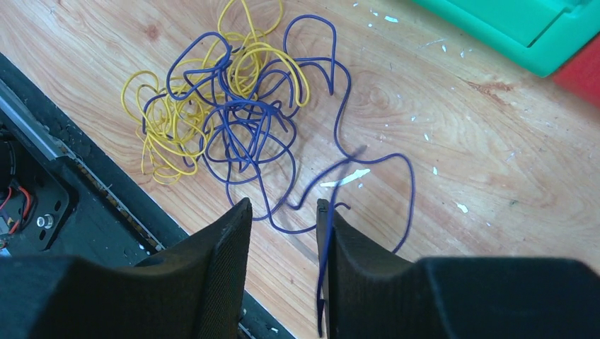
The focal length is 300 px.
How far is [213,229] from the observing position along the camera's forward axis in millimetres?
102

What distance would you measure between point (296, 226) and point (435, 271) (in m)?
0.18

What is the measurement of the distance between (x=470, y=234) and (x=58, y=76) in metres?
0.39

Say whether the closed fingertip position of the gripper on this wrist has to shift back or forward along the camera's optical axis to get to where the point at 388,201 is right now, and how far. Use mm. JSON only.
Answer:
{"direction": "forward", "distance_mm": 42}

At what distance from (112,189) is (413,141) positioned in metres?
0.28

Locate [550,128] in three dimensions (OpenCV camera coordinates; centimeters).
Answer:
(13.8, -2.2, 16.4)

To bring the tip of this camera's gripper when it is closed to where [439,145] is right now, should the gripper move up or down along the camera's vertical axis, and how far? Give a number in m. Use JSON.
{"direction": "up", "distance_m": 0.033}

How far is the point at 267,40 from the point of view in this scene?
0.22 m

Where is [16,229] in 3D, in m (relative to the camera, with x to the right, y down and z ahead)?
(-0.281, 0.062, 0.302)

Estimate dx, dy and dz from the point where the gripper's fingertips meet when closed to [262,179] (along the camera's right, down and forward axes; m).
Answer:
(-0.019, -0.011, 0.072)

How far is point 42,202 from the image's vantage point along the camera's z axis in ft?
0.95

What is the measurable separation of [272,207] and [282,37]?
4.83 inches

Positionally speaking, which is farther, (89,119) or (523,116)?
(89,119)

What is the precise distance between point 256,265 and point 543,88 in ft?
0.68

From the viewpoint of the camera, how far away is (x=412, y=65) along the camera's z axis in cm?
18.9

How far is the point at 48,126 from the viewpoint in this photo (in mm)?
333

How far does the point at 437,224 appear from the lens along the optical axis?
18.2 centimetres

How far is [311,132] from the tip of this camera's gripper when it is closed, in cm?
7.7

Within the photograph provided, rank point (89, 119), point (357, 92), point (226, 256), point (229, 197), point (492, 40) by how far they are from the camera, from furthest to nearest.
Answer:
point (89, 119) → point (229, 197) → point (357, 92) → point (492, 40) → point (226, 256)

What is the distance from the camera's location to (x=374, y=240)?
0.635 feet

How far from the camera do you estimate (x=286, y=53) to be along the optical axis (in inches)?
8.38

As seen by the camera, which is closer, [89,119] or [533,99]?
[533,99]

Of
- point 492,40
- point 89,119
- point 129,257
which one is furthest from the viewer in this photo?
point 89,119

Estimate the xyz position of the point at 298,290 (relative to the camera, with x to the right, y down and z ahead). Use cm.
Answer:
(0.1, 8.5, 21.0)

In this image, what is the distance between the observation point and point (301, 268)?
8.25 inches

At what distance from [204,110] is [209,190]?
0.201 ft

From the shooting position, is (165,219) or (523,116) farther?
(165,219)
